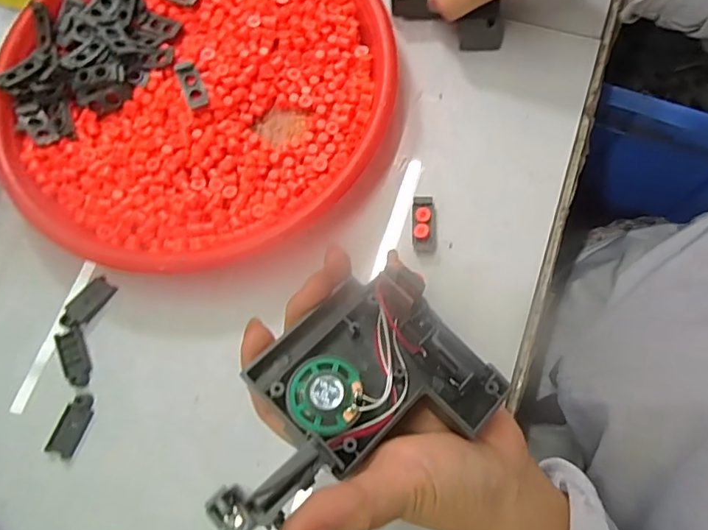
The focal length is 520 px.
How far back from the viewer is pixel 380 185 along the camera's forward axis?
13.27 inches

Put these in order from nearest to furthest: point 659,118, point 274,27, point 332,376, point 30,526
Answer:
point 332,376
point 30,526
point 274,27
point 659,118

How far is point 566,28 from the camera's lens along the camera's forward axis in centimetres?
34.6

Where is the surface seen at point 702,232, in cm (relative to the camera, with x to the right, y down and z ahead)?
(17.8, -1.7, 24.9)

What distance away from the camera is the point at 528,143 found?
331mm

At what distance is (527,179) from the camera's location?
1.069 feet

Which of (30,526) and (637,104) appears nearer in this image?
(30,526)

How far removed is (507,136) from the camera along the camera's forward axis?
1.092 ft

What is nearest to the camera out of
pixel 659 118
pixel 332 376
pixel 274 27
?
pixel 332 376

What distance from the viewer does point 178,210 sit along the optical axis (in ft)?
1.055

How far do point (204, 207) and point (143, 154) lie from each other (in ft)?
0.172

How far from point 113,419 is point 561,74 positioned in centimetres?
35.6

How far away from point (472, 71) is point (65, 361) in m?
0.316

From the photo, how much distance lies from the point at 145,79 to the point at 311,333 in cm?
23.3

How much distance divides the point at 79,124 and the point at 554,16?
325 mm

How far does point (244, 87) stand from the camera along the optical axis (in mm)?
348

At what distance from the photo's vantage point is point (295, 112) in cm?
35.1

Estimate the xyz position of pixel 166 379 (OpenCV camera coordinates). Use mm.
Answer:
(-110, 68, 323)

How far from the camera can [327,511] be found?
0.162m

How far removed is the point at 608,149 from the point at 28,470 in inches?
17.84

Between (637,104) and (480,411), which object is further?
(637,104)

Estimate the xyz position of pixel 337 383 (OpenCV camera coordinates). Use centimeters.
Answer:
(-0.6, 4.6, 20.2)
